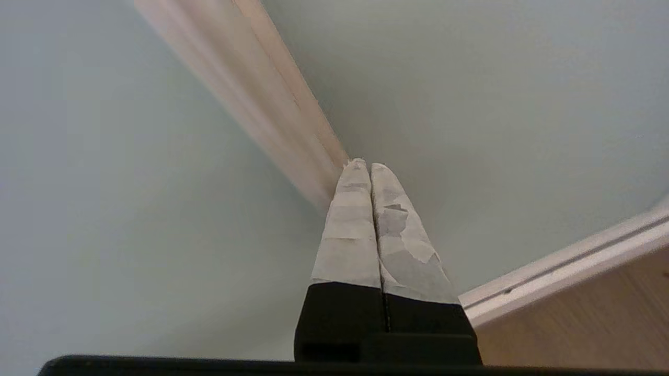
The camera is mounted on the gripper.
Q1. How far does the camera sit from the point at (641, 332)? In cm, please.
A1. Approx. 61.8 cm

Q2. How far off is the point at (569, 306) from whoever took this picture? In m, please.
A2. Approx. 0.663 m

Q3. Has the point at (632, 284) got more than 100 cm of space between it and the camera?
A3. No

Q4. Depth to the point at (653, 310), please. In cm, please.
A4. Approx. 63.0 cm

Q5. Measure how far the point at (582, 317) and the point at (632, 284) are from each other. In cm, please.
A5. Approx. 12.6 cm

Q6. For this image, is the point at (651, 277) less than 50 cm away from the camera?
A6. No

